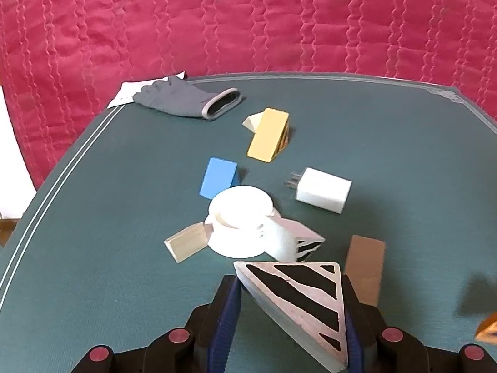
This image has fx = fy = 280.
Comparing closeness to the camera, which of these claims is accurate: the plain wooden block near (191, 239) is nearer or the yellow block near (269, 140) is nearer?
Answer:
the plain wooden block is nearer
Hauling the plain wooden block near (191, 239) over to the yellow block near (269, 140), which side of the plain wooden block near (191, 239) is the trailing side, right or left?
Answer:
left
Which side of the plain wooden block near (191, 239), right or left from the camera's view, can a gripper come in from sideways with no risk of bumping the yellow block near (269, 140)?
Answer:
left
